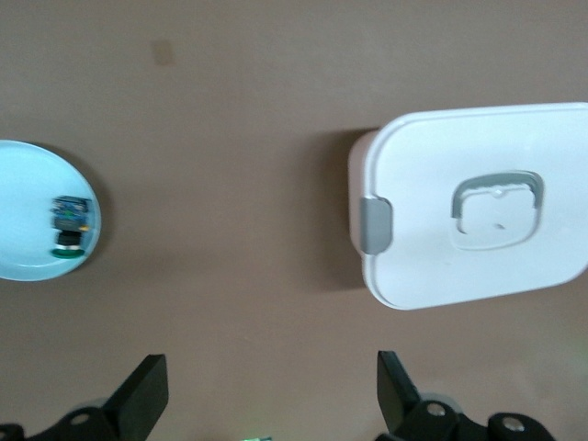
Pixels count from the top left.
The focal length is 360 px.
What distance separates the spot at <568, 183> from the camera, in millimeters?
442
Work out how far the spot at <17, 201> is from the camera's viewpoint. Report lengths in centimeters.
46.3
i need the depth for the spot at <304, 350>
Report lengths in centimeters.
61.1
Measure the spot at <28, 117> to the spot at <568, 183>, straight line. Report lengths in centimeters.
68.1
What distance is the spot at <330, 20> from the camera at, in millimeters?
477
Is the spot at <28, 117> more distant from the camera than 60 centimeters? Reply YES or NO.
NO
